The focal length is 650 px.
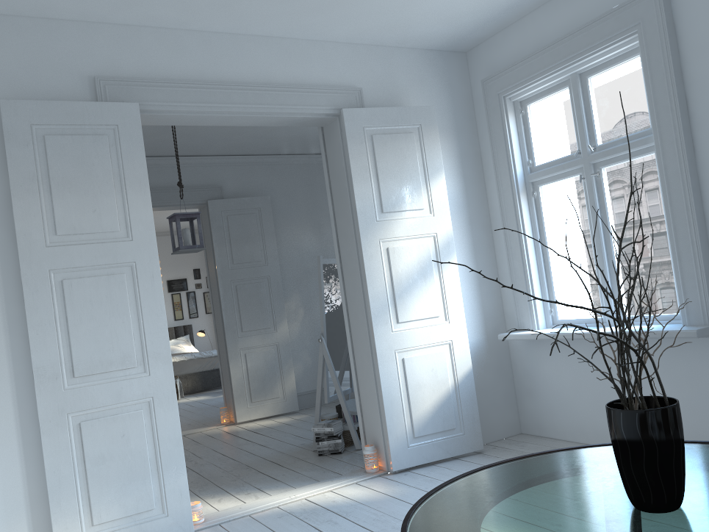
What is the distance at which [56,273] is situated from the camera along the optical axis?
10.7ft

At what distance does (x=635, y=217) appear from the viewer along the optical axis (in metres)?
3.80

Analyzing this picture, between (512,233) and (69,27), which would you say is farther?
(512,233)

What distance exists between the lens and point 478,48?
15.4 ft

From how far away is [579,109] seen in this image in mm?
4017

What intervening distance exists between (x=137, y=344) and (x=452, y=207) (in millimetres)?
2331

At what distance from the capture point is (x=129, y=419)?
3348 millimetres

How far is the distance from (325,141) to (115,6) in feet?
5.05

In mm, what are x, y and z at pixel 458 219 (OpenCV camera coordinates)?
(734, -330, 4621)

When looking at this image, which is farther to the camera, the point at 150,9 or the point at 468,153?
the point at 468,153

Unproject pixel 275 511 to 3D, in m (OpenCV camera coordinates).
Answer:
(-0.45, 1.39, 3.67)

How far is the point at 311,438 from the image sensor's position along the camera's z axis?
5.53m

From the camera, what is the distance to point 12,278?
3.23 m

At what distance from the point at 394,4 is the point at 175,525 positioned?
3.16 meters

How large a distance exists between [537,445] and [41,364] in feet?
9.99

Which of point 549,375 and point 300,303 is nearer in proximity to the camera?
point 549,375

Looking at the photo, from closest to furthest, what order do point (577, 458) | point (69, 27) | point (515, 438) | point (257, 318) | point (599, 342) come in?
1. point (599, 342)
2. point (577, 458)
3. point (69, 27)
4. point (515, 438)
5. point (257, 318)

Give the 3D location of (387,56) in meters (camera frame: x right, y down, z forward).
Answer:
(0.23, -1.43, 4.48)

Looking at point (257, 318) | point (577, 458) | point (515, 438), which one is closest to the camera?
point (577, 458)

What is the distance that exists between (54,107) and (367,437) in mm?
2720

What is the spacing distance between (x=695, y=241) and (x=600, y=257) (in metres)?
0.69

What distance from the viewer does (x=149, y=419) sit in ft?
11.2

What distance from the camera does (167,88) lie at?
3682 mm
